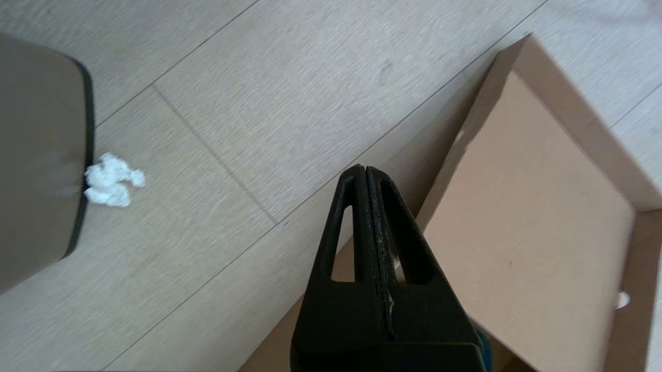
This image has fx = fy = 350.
Question: Let me know whether the spot at column 129, row 330 is farther from the camera than 75 cm.
Answer: no

Question: what is distance of the spot at column 375, row 12 to the camera
Reply in plain English.
Answer: The estimated depth of the spot at column 375, row 12 from the camera is 40.3 cm.

Question: What's the distance from my viewpoint to the spot at column 521, row 215? Reply in plain English.
Answer: Looking through the camera, the spot at column 521, row 215 is about 40.6 cm away.

Question: camera distance: the spot at column 560, row 55 less than the spot at column 46, row 309?
Answer: no

Question: Find the real distance, not the image one, between the spot at column 370, row 43 and the spot at column 46, row 309. Reply in plain English.
Answer: The actual distance between the spot at column 370, row 43 and the spot at column 46, row 309 is close to 46.3 cm.

Question: What's the distance to the spot at column 370, row 43 from the camera position? Reply in plain English.
Answer: The z-distance from the camera to the spot at column 370, row 43 is 40.7 cm.

